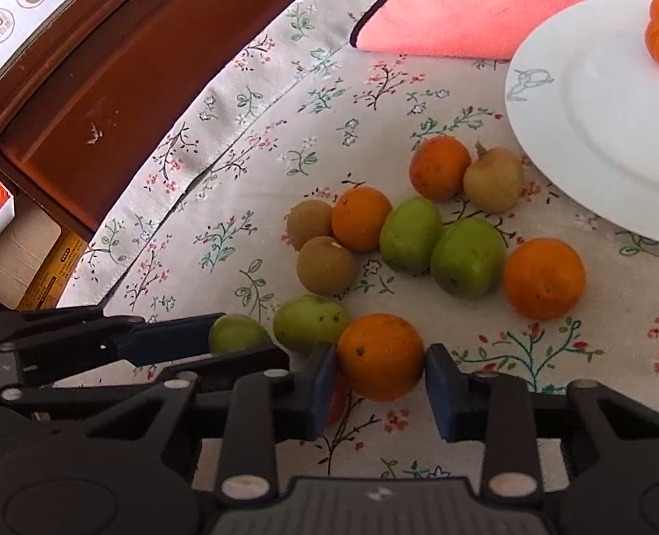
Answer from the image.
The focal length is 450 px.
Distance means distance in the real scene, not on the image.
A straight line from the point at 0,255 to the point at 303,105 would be 14.8 inches long.
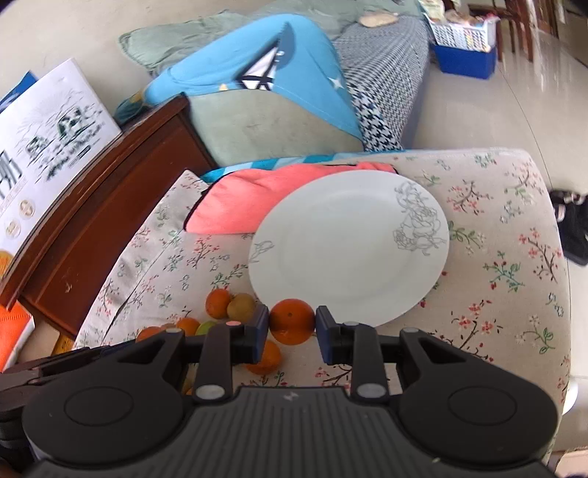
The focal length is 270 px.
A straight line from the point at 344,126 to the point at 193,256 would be 11.6 inches long.
